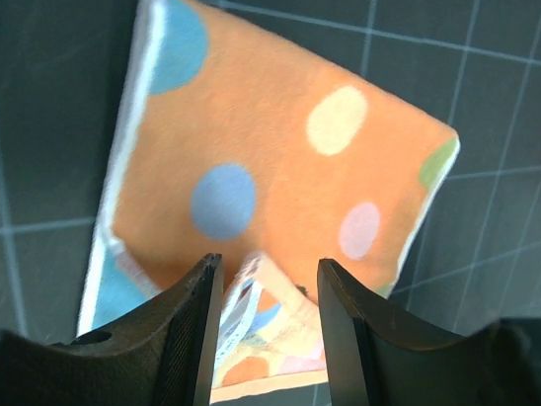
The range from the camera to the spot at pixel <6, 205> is 0.176 m.
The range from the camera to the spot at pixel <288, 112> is 0.229 m.
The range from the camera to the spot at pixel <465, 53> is 0.310 m.
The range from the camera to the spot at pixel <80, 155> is 0.186 m.
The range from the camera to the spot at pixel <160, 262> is 0.213 m.
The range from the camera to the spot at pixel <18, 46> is 0.161 m.
